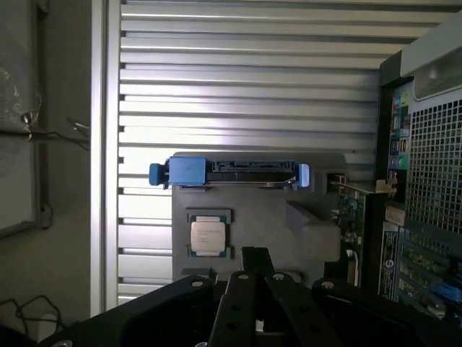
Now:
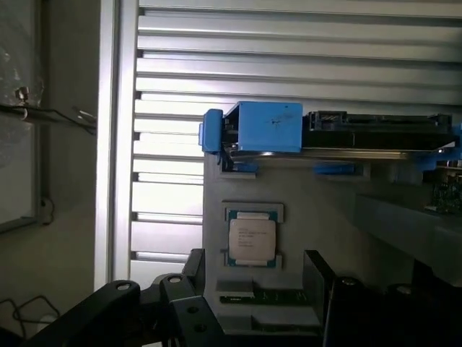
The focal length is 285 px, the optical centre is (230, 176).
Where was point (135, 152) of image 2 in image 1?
[120, 172]
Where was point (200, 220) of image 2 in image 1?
[170, 222]
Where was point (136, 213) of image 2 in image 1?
[122, 218]
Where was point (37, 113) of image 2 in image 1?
[38, 135]
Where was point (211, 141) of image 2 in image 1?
[152, 181]
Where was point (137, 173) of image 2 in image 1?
[122, 188]
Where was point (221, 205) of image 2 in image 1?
[184, 211]
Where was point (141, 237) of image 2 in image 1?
[127, 237]
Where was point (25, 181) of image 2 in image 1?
[25, 188]
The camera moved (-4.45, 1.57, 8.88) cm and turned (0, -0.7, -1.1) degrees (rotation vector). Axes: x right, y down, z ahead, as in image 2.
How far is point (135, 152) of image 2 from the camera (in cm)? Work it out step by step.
In image 1: (120, 172)
Lens distortion: small
With the camera's turn undone = (120, 172) rotated by (0, 0.7, 1.1) degrees = (124, 170)
Shift in y = 170 - 152 = 18 px
Pixels from centre = 170 - 176 = -6 px
Depth = (focal length × move down - pixels from centre × move ahead) / shift = (285 × 1.57 - (-6) × 8.88) / 18 = (447.45 - (-53.28)) / 18 = 500.73 / 18 = 27.8 cm
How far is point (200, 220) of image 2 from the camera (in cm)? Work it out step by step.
In image 1: (170, 222)
Lens distortion: small
With the camera's turn undone = (170, 222) rotated by (0, 0.7, 1.1) degrees = (173, 221)
Shift in x = 173 - 200 = -27 px
Pixels from centre = 173 - 230 = -57 px
Depth = (focal length × move right - pixels from centre × move ahead) / shift = (285 × (-4.45) - (-57) × 8.88) / (-27) = (-1268.25 - (-506.16)) / (-27) = -762.09 / (-27) = 28.2 cm
